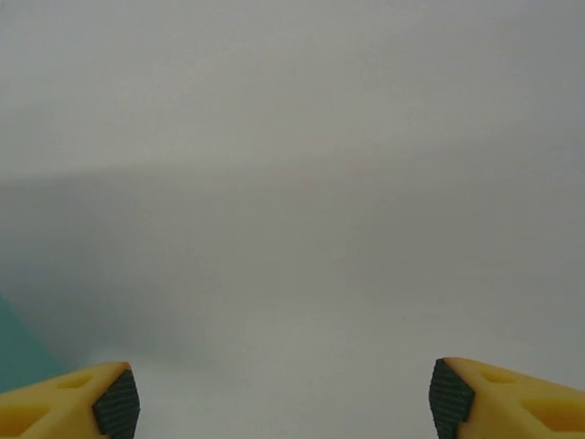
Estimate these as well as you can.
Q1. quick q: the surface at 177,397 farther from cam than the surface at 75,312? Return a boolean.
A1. False

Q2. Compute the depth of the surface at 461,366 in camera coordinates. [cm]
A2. Roughly 8.5 cm.

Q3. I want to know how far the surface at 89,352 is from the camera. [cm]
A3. Roughly 24.7 cm.

